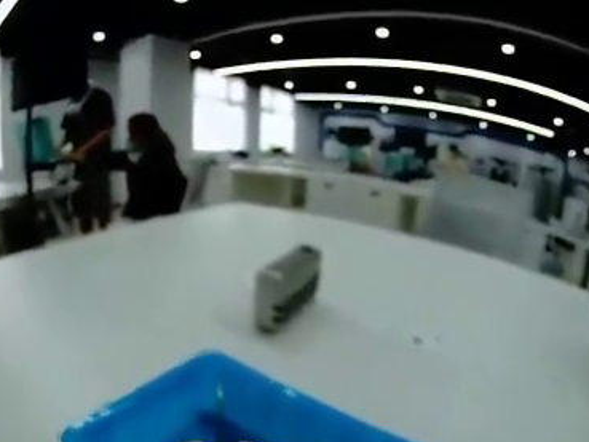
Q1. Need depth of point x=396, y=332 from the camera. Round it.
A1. 38 centimetres from the camera.

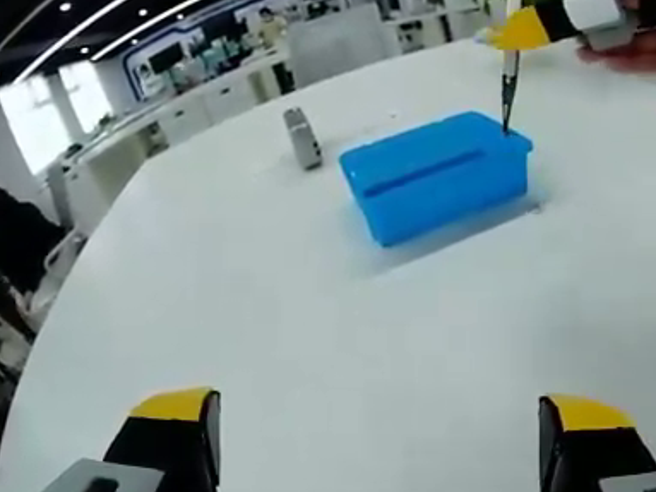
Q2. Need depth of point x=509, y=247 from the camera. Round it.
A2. 27 centimetres from the camera.

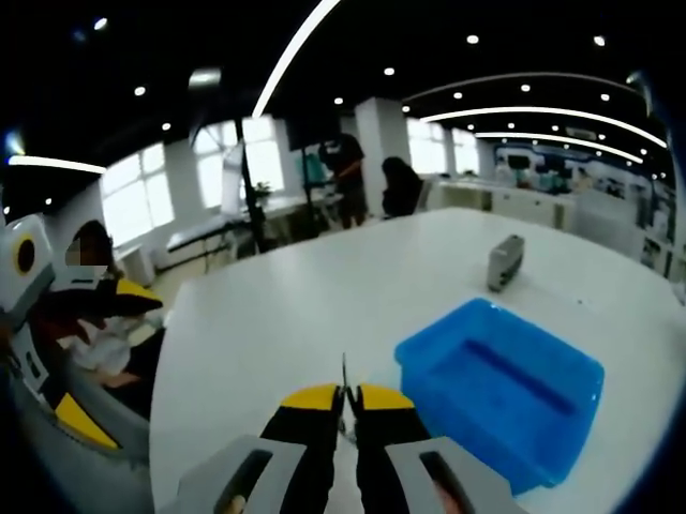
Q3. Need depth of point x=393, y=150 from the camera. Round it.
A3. 351 centimetres from the camera.

